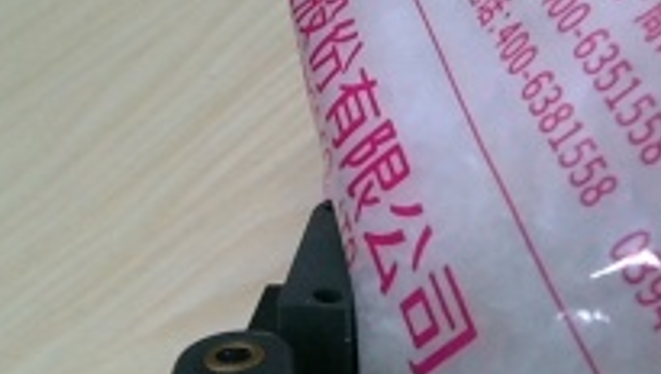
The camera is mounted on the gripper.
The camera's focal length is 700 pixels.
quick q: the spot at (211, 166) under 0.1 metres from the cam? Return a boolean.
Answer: False
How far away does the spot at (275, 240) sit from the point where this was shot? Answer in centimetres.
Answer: 20 centimetres
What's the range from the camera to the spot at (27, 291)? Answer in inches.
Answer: 9 inches
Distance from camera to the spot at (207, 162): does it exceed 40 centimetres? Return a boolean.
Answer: False
